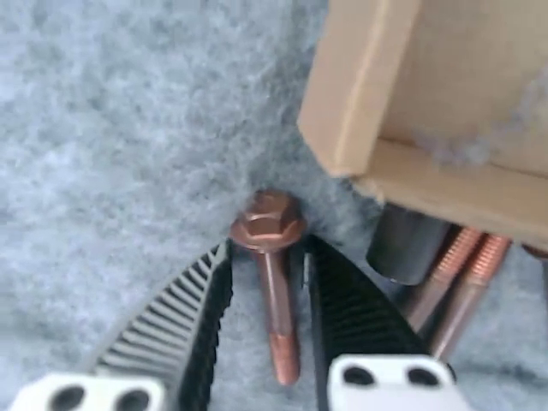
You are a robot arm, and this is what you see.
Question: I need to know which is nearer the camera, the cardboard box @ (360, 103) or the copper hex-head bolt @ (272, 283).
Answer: The cardboard box.

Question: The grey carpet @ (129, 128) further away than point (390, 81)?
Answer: yes

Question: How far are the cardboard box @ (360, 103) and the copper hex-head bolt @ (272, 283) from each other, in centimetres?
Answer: They're about 6.5 cm apart.

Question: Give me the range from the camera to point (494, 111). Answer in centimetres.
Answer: 10.5 cm from the camera.

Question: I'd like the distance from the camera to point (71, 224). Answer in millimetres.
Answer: It's roughly 120 mm from the lens.

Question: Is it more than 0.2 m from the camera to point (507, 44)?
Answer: no

